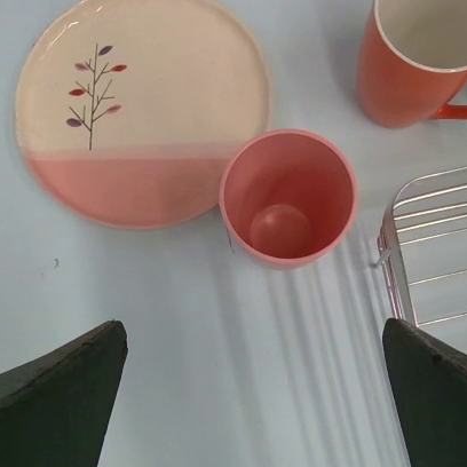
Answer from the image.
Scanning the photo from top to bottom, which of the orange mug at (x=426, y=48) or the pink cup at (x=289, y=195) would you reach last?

the pink cup

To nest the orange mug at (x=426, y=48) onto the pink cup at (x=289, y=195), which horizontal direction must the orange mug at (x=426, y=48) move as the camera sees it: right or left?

left

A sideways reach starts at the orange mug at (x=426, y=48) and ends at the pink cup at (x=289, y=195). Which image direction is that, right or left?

left

